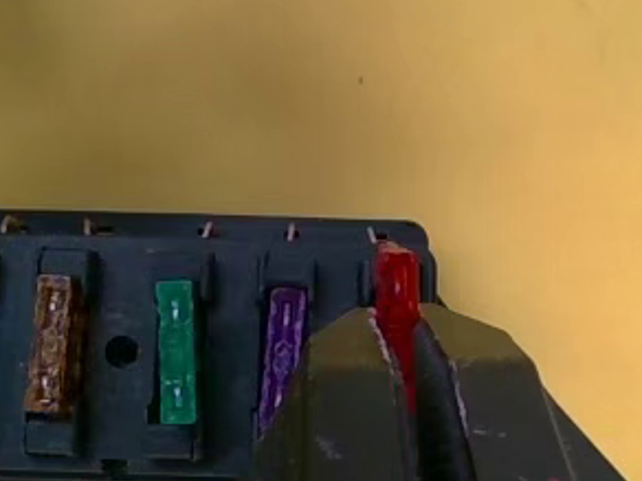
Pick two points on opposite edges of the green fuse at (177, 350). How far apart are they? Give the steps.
True span ≈ 2.1 cm
Endpoints: (176, 280), (179, 424)
Span in the image = √((179 − 176)² + (424 − 280)²) = 144 px
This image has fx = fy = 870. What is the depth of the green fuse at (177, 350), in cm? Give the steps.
Depth = focal length × true span ÷ span in the image = 870 × 2.1 ÷ 144 = 12.7 cm
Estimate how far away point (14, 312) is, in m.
0.13
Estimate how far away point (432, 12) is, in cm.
16.6
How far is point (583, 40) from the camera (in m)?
0.17
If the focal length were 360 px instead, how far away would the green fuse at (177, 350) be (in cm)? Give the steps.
Depth = focal length × true span ÷ span in the image = 360 × 2.1 ÷ 144 = 5.2 cm
